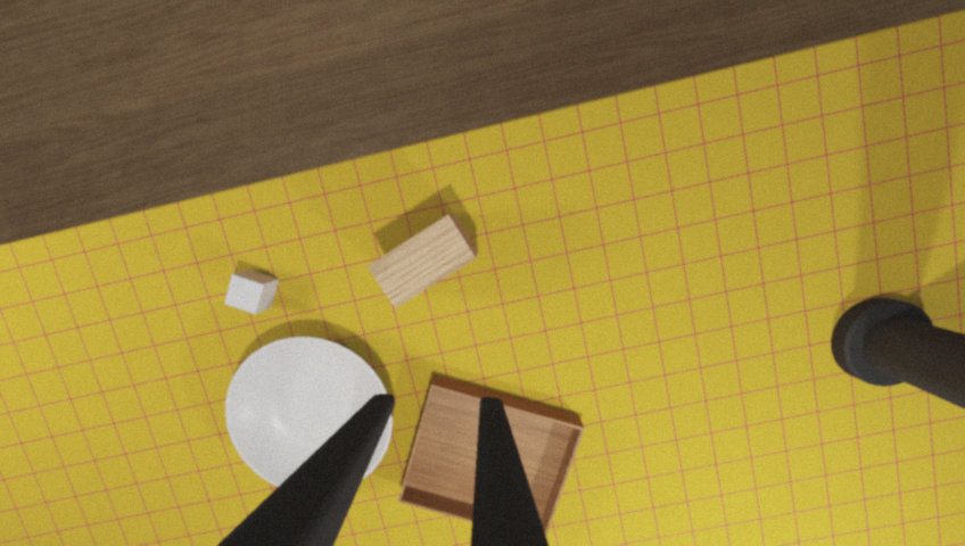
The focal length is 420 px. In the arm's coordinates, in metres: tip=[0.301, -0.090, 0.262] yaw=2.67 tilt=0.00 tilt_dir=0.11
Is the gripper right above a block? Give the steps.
Block: at (423, 259)
Where the gripper would land: (474, 273)
Gap right in the image ≈ -0.042 m
Gap up in the image ≈ 0.020 m
Image right, in the arm's axes = (cos(yaw), sin(yaw)) = (cos(2.67), sin(2.67)) = (-0.891, 0.454)
Image up, in the arm's axes = (-sin(yaw), cos(yaw)) = (-0.454, -0.891)
Move = gap right × image right + gap up × image up = -0.042 × (-0.891, 0.454) + 0.020 × (-0.454, -0.891) = (0.028, -0.037) m
Goal = tip + move = (0.301, -0.090) + (0.028, -0.037) = (0.329, -0.127) m
Length of the move = √(0.028² + (-0.037)²) = 0.046 m
Lined up (within 0.02 m)? 0.046 ≥ 0.02, so no
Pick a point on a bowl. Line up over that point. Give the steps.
Bowl: at (296, 403)
Where the gripper would land: (474, 273)
Gap right in the image ≈ -0.192 m
Gap up in the image ≈ -0.150 m
Image right, in the arm's axes = (cos(yaw), sin(yaw)) = (cos(2.67), sin(2.67)) = (-0.891, 0.454)
Image up, in the arm's axes = (-sin(yaw), cos(yaw)) = (-0.454, -0.891)
Move = gap right × image right + gap up × image up = -0.192 × (-0.891, 0.454) + (-0.150) × (-0.454, -0.891) = (0.239, 0.046) m
Goal = tip + move = (0.301, -0.090) + (0.239, 0.046) = (0.540, -0.044) m
Length of the move = √(0.239² + 0.046²) = 0.243 m
Lined up before moving (within 0.02 m)? 0.243 ≥ 0.02, so no
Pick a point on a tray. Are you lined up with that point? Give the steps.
Tray: at (455, 449)
Where the gripper would land: (474, 273)
Gap right in the image ≈ -0.015 m
Gap up in the image ≈ -0.199 m
Image right, in the arm's axes = (cos(yaw), sin(yaw)) = (cos(2.67), sin(2.67)) = (-0.891, 0.454)
Image up, in the arm's axes = (-sin(yaw), cos(yaw)) = (-0.454, -0.891)
Move = gap right × image right + gap up × image up = -0.015 × (-0.891, 0.454) + (-0.199) × (-0.454, -0.891) = (0.104, 0.170) m
Goal = tip + move = (0.301, -0.090) + (0.104, 0.170) = (0.405, 0.080) m
Length of the move = √(0.104² + 0.170²) = 0.199 m
Lined up (within 0.02 m)? 0.199 ≥ 0.02, so no
